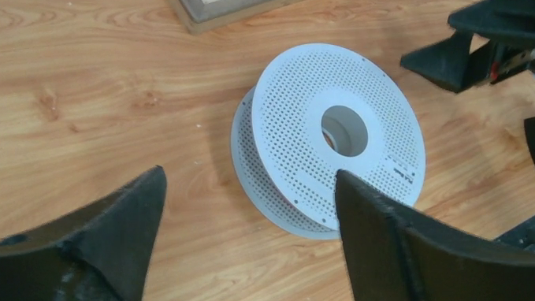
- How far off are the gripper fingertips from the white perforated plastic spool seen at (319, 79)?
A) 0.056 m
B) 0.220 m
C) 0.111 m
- B) 0.220 m
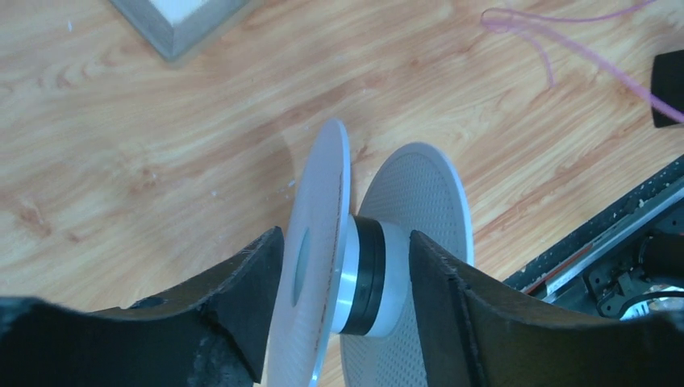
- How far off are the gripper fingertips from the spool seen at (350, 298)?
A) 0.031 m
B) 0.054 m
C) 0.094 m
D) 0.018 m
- B) 0.054 m
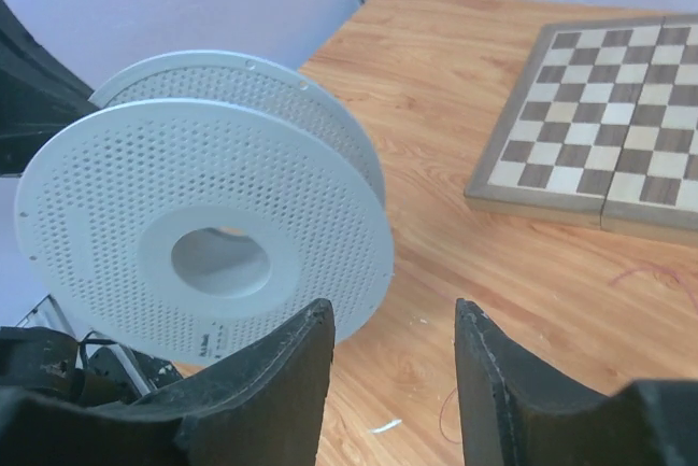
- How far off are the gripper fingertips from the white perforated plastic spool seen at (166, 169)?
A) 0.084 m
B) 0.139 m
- B) 0.139 m
